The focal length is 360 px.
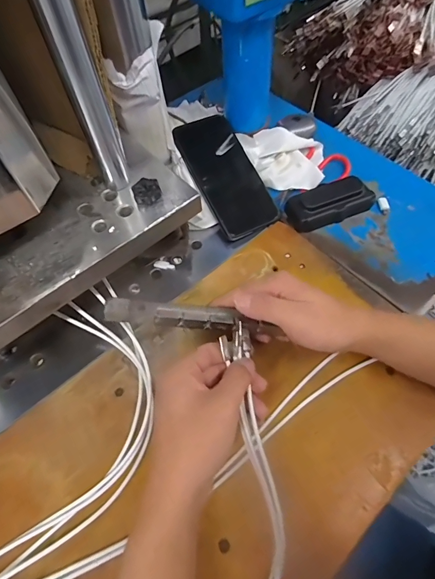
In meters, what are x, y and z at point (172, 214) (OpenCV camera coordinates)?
(-0.039, -0.065, 0.307)

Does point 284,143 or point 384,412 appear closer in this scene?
point 384,412

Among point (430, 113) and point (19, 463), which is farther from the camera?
point (430, 113)

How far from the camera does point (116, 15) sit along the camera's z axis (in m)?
0.283

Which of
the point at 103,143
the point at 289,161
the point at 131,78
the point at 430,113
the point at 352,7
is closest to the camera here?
the point at 103,143

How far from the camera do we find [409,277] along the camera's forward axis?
400 mm

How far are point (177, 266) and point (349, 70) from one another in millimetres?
486

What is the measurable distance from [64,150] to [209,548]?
0.363 metres

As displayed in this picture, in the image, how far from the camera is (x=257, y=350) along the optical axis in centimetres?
36.5

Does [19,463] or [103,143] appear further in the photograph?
[19,463]

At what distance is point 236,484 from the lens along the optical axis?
12.50 inches

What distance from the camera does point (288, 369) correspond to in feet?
1.165

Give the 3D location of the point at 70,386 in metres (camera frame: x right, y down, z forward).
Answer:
(-0.143, 0.093, 0.361)

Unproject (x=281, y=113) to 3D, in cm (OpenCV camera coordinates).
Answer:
(10.2, -28.2, 55.6)

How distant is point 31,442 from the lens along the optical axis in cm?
33.9

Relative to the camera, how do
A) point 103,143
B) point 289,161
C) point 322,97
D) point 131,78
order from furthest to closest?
point 322,97 > point 289,161 > point 131,78 > point 103,143

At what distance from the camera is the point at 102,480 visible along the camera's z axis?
12.65 inches

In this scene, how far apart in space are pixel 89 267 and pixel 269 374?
19.4cm

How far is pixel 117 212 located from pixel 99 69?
0.110m

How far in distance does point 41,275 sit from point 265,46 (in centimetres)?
35.1

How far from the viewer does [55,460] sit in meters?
0.331

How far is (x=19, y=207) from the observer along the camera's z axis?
0.247m

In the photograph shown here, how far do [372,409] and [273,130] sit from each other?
356 mm
